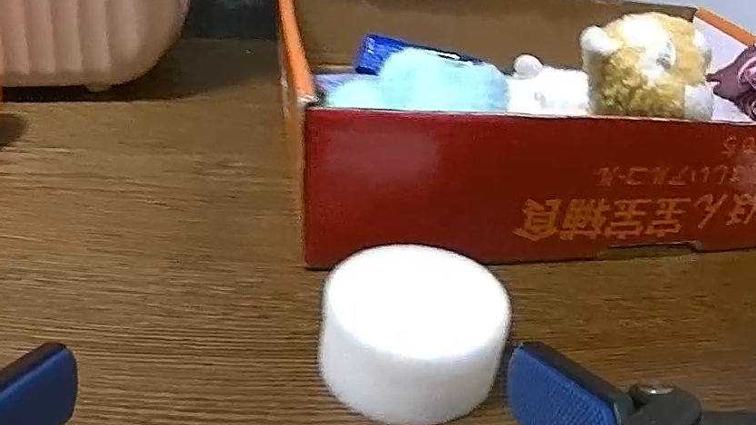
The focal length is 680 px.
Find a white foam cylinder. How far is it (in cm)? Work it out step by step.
Location: (412, 334)
Edges: (320, 330), (507, 341)
Size in pixels = √((507 - 320)² + (341 - 330)²) = 187 px
Real size ≈ 5.8 cm
Depth = focal length × real size / size in pixels = 680 × 5.8 / 187 = 21.1 cm
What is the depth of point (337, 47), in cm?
45.8
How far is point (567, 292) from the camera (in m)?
0.262
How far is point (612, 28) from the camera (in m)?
0.256
